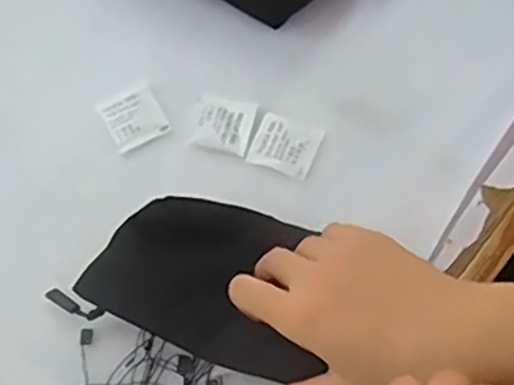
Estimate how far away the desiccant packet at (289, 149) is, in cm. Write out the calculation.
Edge pixels: (253, 135), (315, 157)
Actual size ≈ 4.4 cm
Size in pixels = sqrt((315 - 253)^2 + (157 - 135)^2) = 66 px
Focal length ≈ 730 px
Depth = focal length * actual size / size in pixels = 730 * 4.4 / 66 = 48.7 cm
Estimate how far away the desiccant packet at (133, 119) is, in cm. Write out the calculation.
Edge pixels: (108, 132), (160, 105)
Actual size ≈ 4.0 cm
Size in pixels = sqrt((160 - 108)^2 + (132 - 105)^2) = 59 px
Depth = focal length * actual size / size in pixels = 730 * 4.0 / 59 = 49.5 cm
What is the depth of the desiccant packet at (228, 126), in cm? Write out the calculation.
Edge pixels: (192, 116), (252, 132)
Actual size ≈ 4.1 cm
Size in pixels = sqrt((252 - 192)^2 + (132 - 116)^2) = 62 px
Depth = focal length * actual size / size in pixels = 730 * 4.1 / 62 = 48.3 cm
